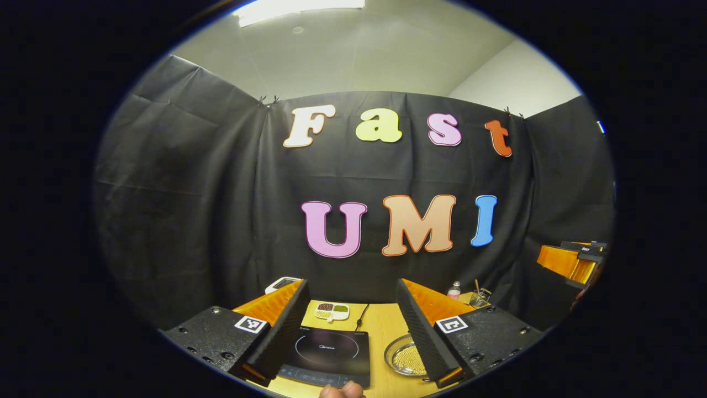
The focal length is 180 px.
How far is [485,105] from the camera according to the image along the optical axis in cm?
70.7

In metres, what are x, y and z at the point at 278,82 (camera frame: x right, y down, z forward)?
(-0.663, -1.194, 1.113)

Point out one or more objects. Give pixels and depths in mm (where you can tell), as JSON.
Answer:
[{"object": "small clear bottle", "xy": [453, 291]}, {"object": "light wooden table", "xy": [381, 331], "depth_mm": 505}]

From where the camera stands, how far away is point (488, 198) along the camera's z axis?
2.219 ft

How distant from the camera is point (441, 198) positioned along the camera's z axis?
0.719 m

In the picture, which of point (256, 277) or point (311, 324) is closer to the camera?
point (311, 324)

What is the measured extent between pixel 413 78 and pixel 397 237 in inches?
56.10

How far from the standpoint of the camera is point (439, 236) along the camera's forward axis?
0.716 m

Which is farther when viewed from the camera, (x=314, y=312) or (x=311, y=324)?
(x=314, y=312)

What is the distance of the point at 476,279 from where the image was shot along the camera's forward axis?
660 millimetres

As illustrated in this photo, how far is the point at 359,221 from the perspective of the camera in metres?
0.754

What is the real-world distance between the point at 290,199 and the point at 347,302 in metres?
0.645

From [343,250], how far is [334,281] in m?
0.189

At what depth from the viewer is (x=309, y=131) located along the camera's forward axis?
0.833 meters

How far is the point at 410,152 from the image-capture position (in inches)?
29.16

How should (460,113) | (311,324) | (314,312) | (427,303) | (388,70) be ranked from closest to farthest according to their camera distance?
(427,303) < (311,324) < (314,312) < (460,113) < (388,70)

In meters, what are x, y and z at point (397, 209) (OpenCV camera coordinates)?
(0.190, 0.035, 0.735)

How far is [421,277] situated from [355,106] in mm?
1039
